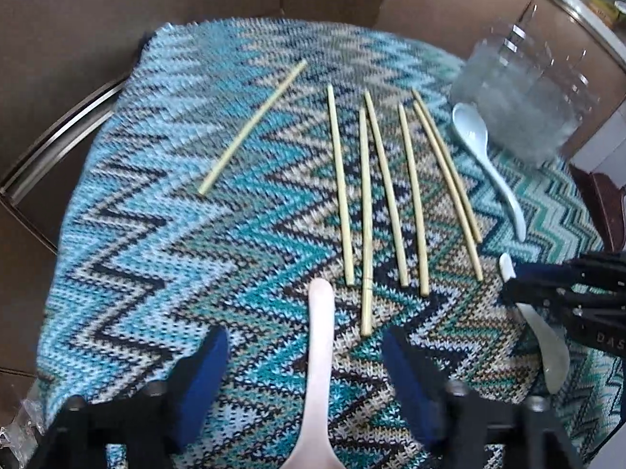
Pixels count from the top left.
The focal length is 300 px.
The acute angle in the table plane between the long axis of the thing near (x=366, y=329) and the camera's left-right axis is 86°.
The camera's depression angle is 60°.
